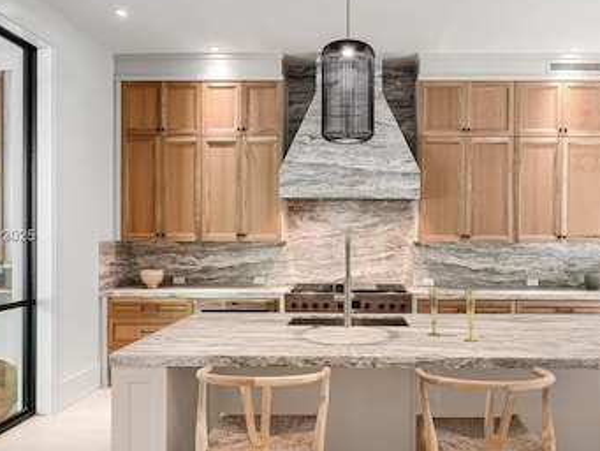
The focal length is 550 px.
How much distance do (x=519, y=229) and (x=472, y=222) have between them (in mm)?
421

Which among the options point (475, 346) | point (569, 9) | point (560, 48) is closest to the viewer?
point (475, 346)

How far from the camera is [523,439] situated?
1.83 metres

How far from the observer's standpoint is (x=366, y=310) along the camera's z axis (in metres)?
4.36

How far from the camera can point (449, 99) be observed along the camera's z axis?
4729 mm

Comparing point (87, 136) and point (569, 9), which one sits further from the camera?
point (87, 136)

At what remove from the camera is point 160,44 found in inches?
189

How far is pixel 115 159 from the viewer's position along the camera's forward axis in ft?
16.8

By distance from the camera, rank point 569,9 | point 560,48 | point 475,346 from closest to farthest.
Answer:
point 475,346
point 569,9
point 560,48

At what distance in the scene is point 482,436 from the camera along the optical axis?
6.35 feet

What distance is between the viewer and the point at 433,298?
2.47 m

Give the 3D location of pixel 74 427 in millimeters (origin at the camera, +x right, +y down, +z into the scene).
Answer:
(-1484, 1356, 3916)

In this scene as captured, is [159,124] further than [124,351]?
Yes

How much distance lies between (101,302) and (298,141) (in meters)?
2.13

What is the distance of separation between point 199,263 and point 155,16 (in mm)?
2207

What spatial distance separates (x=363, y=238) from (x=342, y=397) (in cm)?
273

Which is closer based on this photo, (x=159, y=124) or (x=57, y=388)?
(x=57, y=388)

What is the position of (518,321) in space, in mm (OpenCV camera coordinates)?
(1140, 501, 2744)

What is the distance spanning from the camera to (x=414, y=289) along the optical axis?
461 centimetres

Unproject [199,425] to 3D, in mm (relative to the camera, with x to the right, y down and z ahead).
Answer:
(-339, 698, 1975)

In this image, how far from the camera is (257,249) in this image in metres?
5.31

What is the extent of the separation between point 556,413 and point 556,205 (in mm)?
2618

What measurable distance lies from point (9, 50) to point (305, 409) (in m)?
3.20
